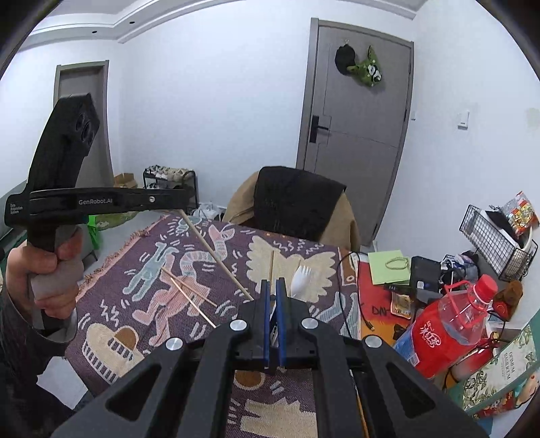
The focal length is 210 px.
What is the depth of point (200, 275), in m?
0.496
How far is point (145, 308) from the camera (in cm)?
38.4
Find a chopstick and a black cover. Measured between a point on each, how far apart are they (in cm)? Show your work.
Chopstick: pixel (164, 268), depth ≈ 49.5 cm
Black cover: pixel (293, 201), depth ≈ 70.3 cm
Difference in the image plane ≈ 41.3 cm
Depth difference = 70.3 − 49.5 = 20.8 cm
Straight-line distance = √(difference in the image plane² + depth difference²) = √(41.3² + 20.8²) = 46.2 cm
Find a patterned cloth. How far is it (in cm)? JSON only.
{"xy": [130, 306], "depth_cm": 37.9}
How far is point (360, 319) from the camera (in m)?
0.417
